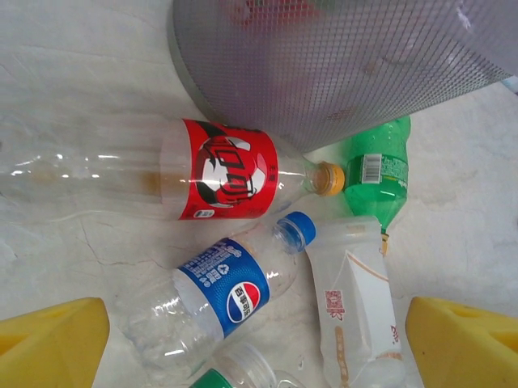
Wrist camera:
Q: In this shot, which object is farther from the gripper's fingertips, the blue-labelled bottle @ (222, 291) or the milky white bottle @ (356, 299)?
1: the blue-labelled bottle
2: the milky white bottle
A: 2
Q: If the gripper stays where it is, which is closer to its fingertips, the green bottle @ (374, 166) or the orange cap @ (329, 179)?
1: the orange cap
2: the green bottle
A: 1
